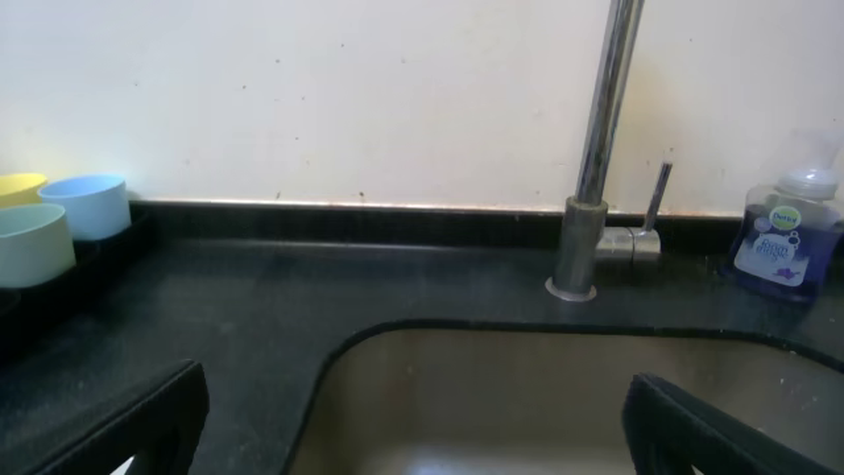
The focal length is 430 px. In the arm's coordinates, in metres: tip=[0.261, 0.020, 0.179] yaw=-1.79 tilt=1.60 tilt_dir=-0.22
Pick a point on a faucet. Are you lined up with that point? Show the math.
Faucet: pixel (590, 242)
Where the gripper would land if it went straight down: below the picture
Gap right in the picture ≈ 0.145 m
Gap up in the picture ≈ 0.275 m
Picture right, in the arm's axes = (cos(yaw), sin(yaw)) = (cos(-1.79), sin(-1.79)) = (-0.217, -0.976)
Picture up, in the arm's axes = (-sin(yaw), cos(yaw)) = (0.976, -0.217)
Move = gap right * picture right + gap up * picture up = 0.145 * (-0.217, -0.976) + 0.275 * (0.976, -0.217) = (0.237, -0.201) m
Goal = tip + move = (0.261, 0.020) + (0.237, -0.201) = (0.498, -0.181) m
Length of the move = sqrt(0.237^2 + (-0.201)^2) = 0.311 m
Lined up (within 0.02 m)? 0.311 >= 0.02, so no
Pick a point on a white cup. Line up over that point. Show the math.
White cup: pixel (36, 244)
Where the gripper would land if it went straight down: below the picture
Gap right in the picture ≈ -0.329 m
Gap up in the picture ≈ 0.238 m
Picture right, in the arm's axes = (cos(yaw), sin(yaw)) = (cos(-1.79), sin(-1.79)) = (-0.217, -0.976)
Picture up, in the arm's axes = (-sin(yaw), cos(yaw)) = (0.976, -0.217)
Move = gap right * picture right + gap up * picture up = -0.329 * (-0.217, -0.976) + 0.238 * (0.976, -0.217) = (0.304, 0.269) m
Goal = tip + move = (0.261, 0.020) + (0.304, 0.269) = (0.565, 0.289) m
Length of the move = sqrt(0.304^2 + 0.269^2) = 0.406 m
Lined up before the move (within 0.02 m)? 0.406 >= 0.02, so no
